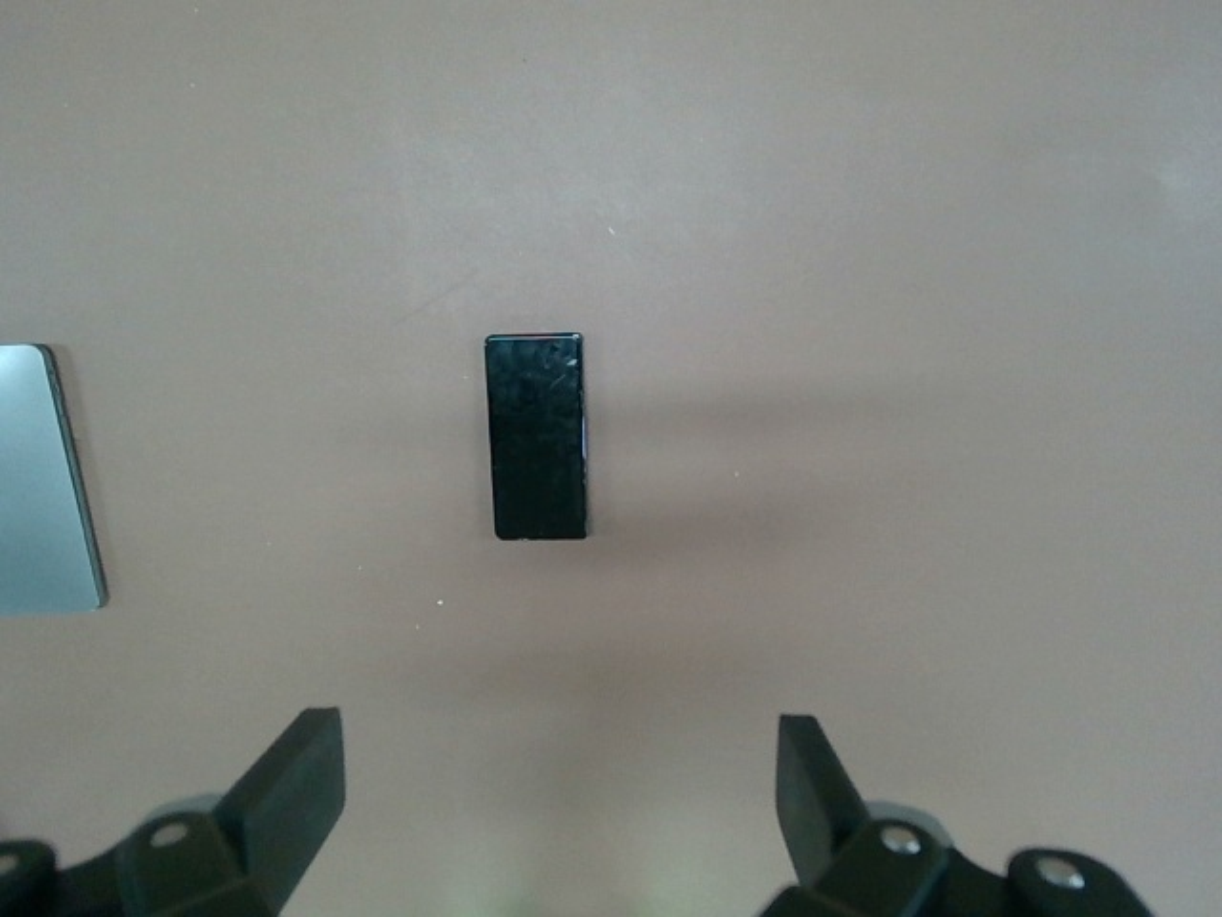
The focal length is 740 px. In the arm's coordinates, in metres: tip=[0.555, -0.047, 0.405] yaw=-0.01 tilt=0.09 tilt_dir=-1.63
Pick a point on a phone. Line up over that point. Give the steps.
Phone: pixel (537, 392)
Where the gripper would land: (598, 432)
Offset right in the image ≈ -0.044 m
Offset up in the image ≈ 0.031 m
Image right, in the arm's axes = (cos(yaw), sin(yaw)) = (cos(-0.01), sin(-0.01)) = (1.000, -0.010)
Image up, in the arm's axes = (-sin(yaw), cos(yaw)) = (0.010, 1.000)
Move = offset right * image right + offset up * image up = -0.044 * (1.000, -0.010) + 0.031 * (0.010, 1.000) = (-0.044, 0.031) m
Target = tip + move = (0.555, -0.047) + (-0.044, 0.031) = (0.511, -0.016) m
Length of the move = sqrt((-0.044)^2 + 0.031^2) = 0.054 m
Lined up to begin with (within 0.02 m)? 0.054 >= 0.02, so no
